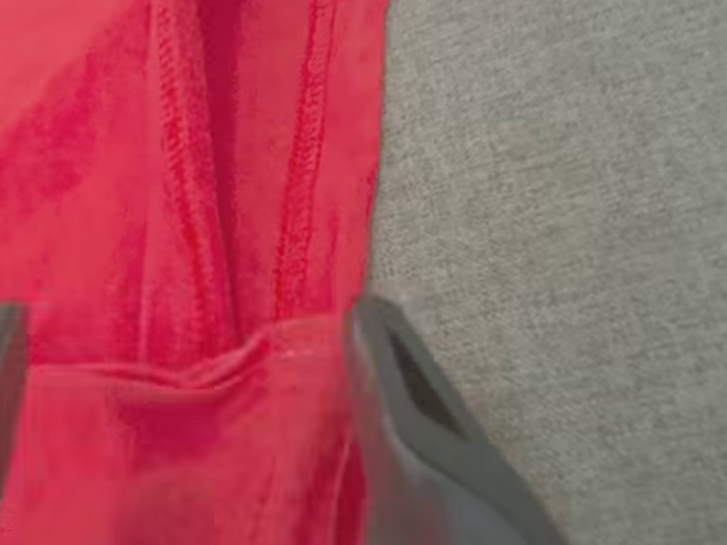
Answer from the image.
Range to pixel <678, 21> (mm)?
161 mm
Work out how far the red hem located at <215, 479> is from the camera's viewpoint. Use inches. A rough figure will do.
5 in
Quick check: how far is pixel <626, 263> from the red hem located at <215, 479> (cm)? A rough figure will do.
7 cm
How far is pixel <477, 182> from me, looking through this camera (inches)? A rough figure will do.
6 in
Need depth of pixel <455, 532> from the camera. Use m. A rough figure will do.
0.08 m
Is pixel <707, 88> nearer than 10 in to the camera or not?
Yes
